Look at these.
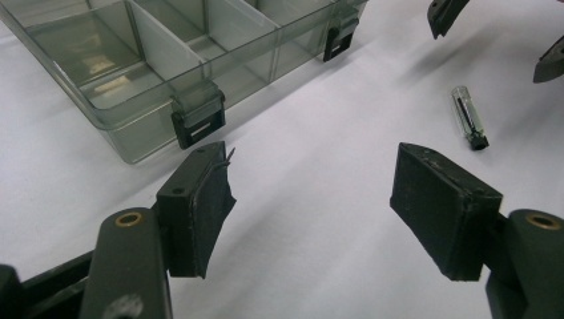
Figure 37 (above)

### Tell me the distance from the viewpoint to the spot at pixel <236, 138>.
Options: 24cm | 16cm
16cm

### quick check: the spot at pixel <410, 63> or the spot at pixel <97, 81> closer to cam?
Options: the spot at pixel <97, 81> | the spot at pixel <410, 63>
the spot at pixel <97, 81>

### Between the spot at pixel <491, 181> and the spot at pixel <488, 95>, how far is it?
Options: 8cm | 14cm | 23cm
8cm

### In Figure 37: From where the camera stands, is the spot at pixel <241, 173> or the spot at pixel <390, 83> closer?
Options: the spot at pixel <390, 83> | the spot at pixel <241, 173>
the spot at pixel <241, 173>

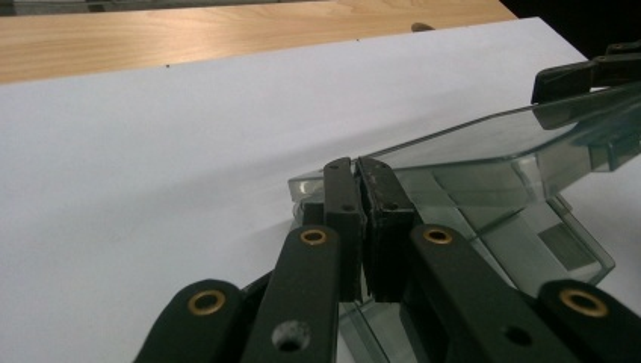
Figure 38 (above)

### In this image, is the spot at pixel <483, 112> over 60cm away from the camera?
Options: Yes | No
No

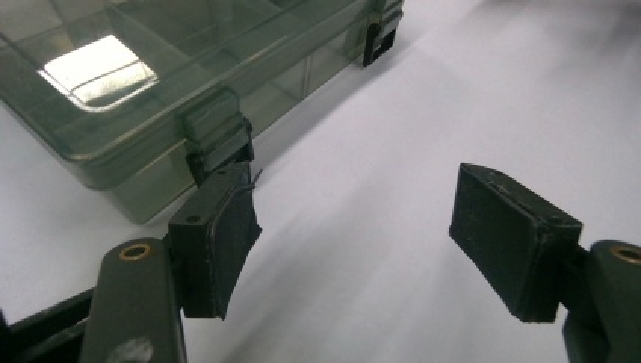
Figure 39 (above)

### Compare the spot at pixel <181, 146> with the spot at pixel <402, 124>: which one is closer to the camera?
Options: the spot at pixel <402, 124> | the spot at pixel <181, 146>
the spot at pixel <181, 146>

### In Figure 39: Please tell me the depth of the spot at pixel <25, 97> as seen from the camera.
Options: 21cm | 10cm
10cm

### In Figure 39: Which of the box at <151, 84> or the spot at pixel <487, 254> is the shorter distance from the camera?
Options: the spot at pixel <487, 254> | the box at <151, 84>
the spot at pixel <487, 254>

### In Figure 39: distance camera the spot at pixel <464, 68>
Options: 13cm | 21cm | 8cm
21cm

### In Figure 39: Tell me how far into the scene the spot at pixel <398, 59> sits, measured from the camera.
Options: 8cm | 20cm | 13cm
20cm

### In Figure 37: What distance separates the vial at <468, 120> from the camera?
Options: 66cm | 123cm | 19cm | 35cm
19cm

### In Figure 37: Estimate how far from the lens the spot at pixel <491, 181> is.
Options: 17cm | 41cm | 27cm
17cm

